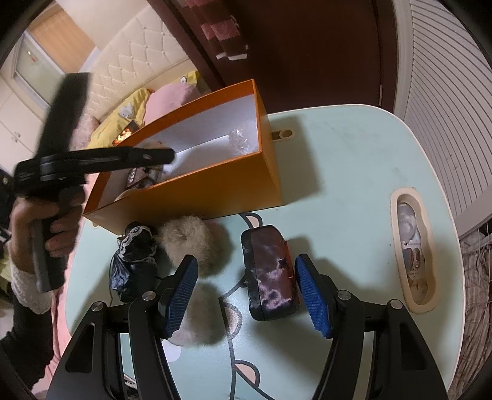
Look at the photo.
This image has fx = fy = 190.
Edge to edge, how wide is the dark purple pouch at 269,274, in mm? 31 mm.
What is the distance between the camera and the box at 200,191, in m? 0.148 m.
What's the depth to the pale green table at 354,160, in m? 0.162 m.
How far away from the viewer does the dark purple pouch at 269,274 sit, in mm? 107 mm.
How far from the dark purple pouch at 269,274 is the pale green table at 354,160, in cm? 13.9 cm.
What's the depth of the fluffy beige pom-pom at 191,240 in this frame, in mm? 151 mm.
